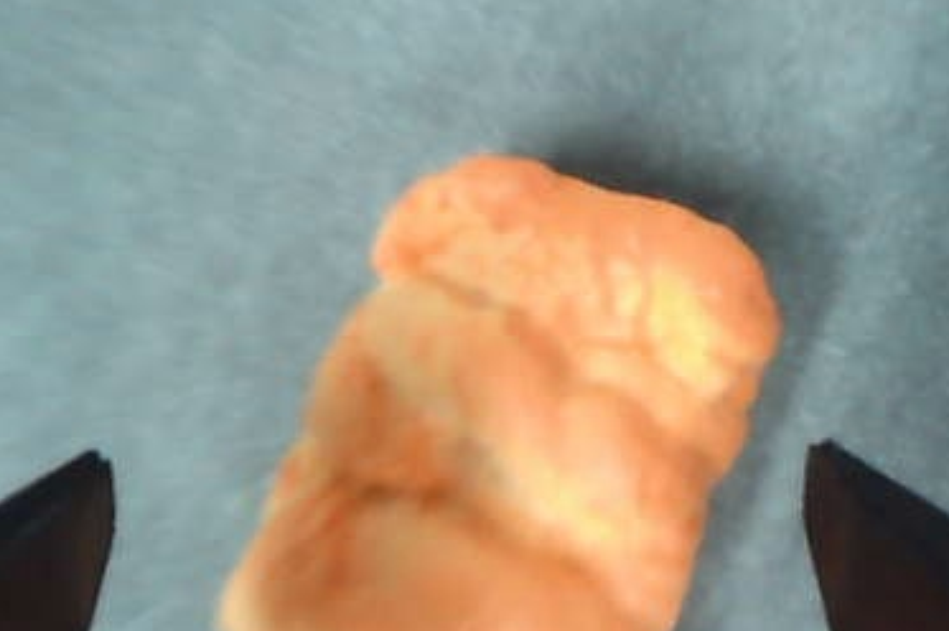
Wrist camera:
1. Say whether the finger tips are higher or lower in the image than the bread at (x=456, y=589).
higher
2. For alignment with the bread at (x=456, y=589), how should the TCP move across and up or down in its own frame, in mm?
1 to the left, 21 down
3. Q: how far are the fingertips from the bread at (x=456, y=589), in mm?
22
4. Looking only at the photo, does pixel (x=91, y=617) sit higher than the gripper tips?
no
